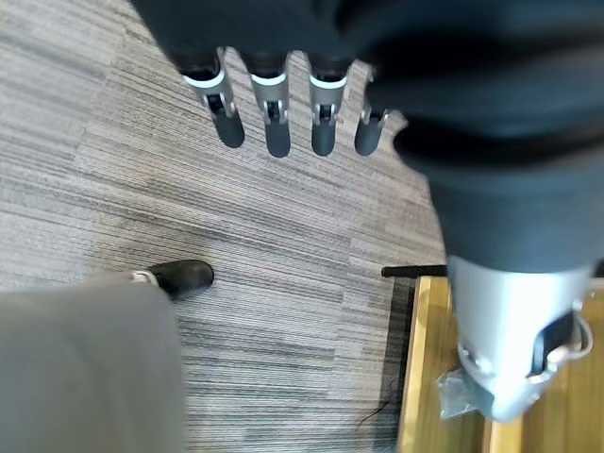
Operator: Depth estimate for the surface at (363, 199), please.
1. 0.321 meters
2. 0.490 meters
3. 0.749 meters
Robot: 3. 0.749 meters
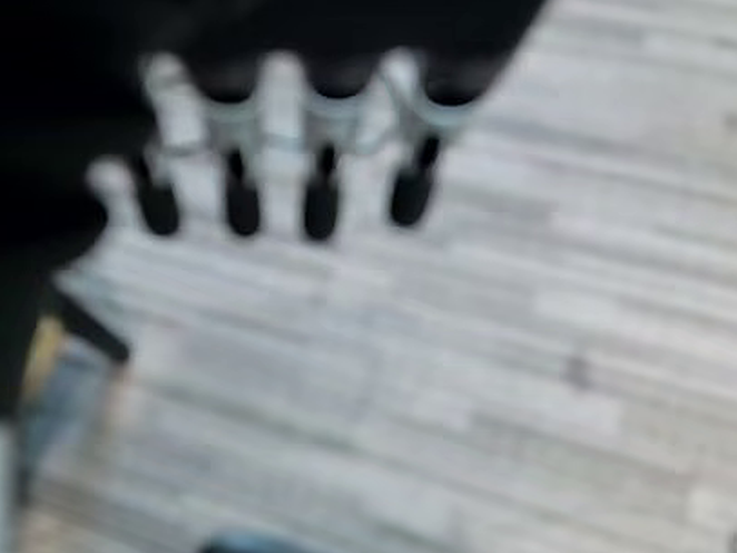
Operator: Depth estimate for the surface at (155, 405), please.
1. 3.610 meters
2. 0.571 meters
3. 1.056 meters
4. 1.953 meters
Robot: 2. 0.571 meters
